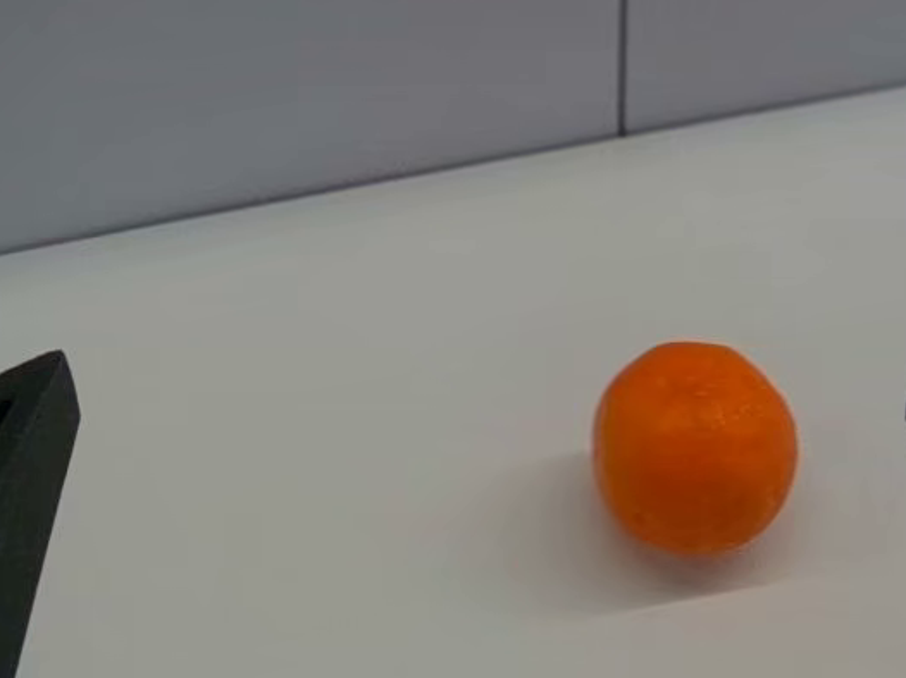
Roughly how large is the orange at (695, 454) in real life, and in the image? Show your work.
Actual span ≈ 7.5 cm
Edge pixels: (695, 343), (695, 554)
Span in the image = 554 − 343 = 211 px
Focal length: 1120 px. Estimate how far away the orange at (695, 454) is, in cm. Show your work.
Depth = focal length × actual span / span in the image = 1120 × 7.5 / 211 = 39.8 cm
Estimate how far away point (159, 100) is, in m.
0.53
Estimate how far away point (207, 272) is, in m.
0.56
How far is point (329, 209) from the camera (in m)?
0.57
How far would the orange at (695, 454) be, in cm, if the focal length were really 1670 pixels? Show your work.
Depth = focal length × actual span / span in the image = 1670 × 7.5 / 211 = 59.4 cm
